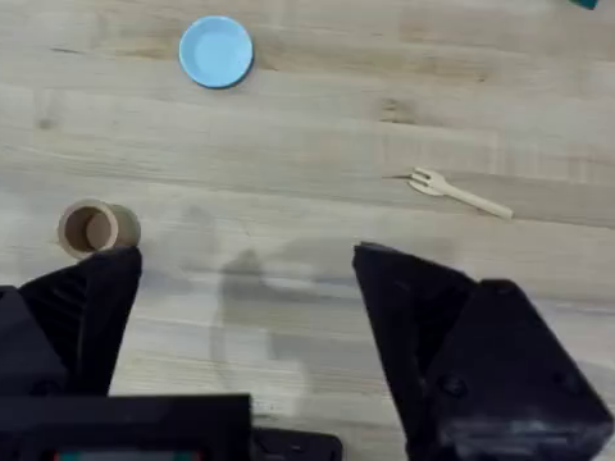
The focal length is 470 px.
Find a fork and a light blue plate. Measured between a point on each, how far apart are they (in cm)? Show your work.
Fork: pixel (427, 181), depth ≈ 49.9 cm
Light blue plate: pixel (217, 44), depth ≈ 50.9 cm
Difference across the image ≈ 27.0 cm
Depth difference = 50.9 − 49.9 = 1.0 cm
Straight-line distance = √(difference across the image² + depth difference²) = √(27.0² + 1.0²) = 27.0 cm
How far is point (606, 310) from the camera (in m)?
0.493
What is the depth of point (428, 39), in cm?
51.4
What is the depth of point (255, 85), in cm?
51.1
